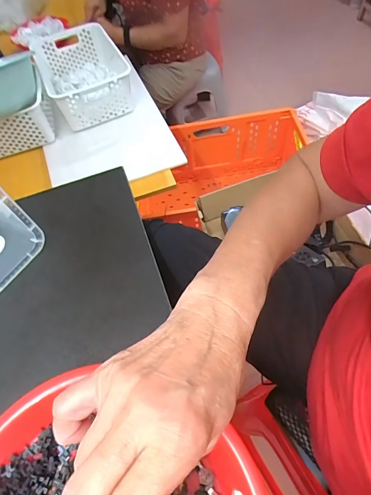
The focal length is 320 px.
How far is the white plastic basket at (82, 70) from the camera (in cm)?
88.8
